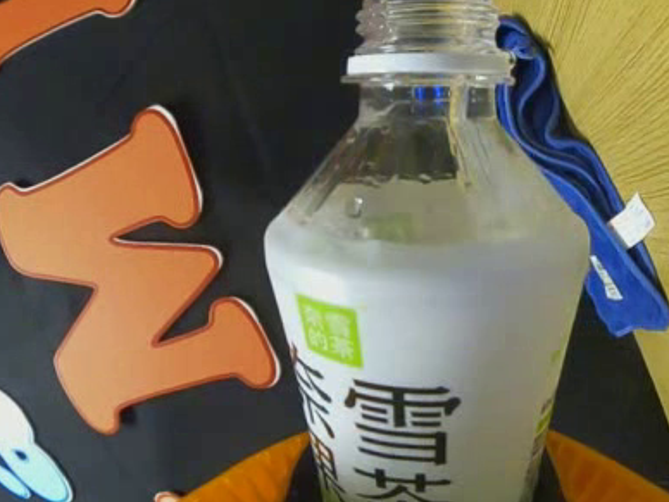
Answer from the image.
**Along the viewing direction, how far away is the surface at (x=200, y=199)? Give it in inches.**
About 23.2 in from the camera.

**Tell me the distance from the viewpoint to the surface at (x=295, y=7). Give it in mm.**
Close to 578 mm.

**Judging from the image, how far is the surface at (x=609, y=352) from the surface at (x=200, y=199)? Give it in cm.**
The distance is about 48.7 cm.

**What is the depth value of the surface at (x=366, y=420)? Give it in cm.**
The surface at (x=366, y=420) sits about 9.1 cm away.

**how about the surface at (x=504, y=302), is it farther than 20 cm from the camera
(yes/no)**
No

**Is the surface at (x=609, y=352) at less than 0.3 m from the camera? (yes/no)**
No

